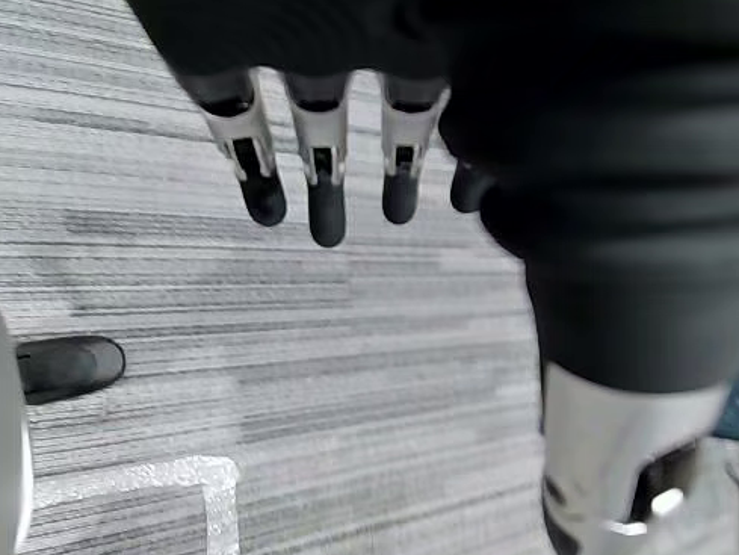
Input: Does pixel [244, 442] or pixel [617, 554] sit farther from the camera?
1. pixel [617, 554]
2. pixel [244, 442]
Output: 2. pixel [244, 442]
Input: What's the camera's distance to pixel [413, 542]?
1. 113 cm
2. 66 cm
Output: 2. 66 cm
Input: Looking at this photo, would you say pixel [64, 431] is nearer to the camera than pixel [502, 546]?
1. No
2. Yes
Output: 2. Yes
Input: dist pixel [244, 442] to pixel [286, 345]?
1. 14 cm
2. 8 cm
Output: 1. 14 cm
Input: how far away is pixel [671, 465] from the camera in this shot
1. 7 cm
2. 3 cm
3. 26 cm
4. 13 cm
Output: 1. 7 cm
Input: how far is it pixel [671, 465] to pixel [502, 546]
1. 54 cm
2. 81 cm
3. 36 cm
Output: 2. 81 cm
